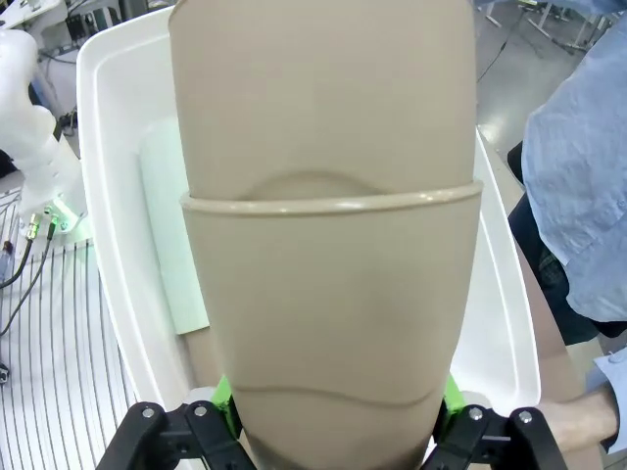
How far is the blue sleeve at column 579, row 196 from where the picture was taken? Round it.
42 cm.

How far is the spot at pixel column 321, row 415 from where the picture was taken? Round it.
9 cm.

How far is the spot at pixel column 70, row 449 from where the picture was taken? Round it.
43 cm.

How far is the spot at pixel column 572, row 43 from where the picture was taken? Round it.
317 cm.

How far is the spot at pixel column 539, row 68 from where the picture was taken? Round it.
263 cm.

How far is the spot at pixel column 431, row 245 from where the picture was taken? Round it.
7 cm.

